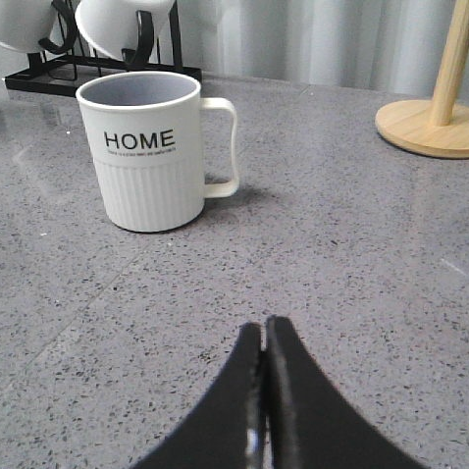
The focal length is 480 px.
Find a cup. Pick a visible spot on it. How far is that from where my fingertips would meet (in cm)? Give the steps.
Where the fingertips would meet: at (270, 356), depth ≈ 11.7 cm
Cup: at (139, 115), depth ≈ 29.9 cm
Ahead = object depth − fingertip depth = 29.9 − 11.7 = 18.2 cm
Right of the fingertips ≈ -7.6 cm
Down from the fingertips ≈ -9.9 cm
Straight-line distance = √(ahead² + right² + down²) = √(18.2² + (-7.6)² + (-9.9)²) = 22.1 cm
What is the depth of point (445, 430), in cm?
22.6
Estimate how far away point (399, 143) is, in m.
0.481
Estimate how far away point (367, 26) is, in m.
0.669
